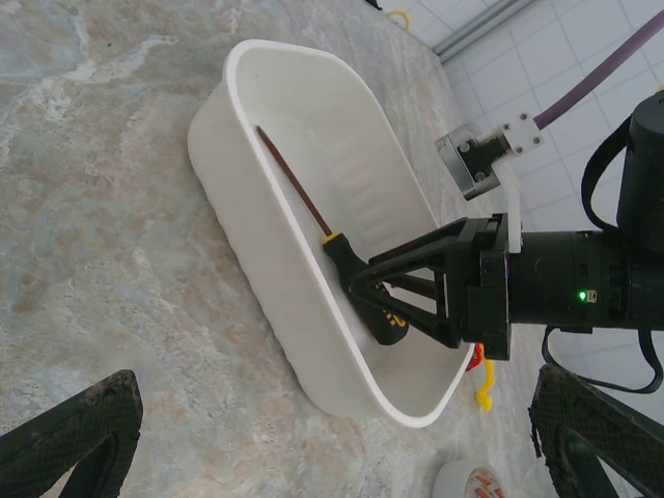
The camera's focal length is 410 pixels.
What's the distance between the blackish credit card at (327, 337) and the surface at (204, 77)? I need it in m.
no blackish credit card in view
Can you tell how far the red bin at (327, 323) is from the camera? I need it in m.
not in view
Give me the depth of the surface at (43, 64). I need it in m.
0.203 meters
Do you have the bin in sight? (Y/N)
Y
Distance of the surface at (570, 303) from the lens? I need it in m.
0.219 meters
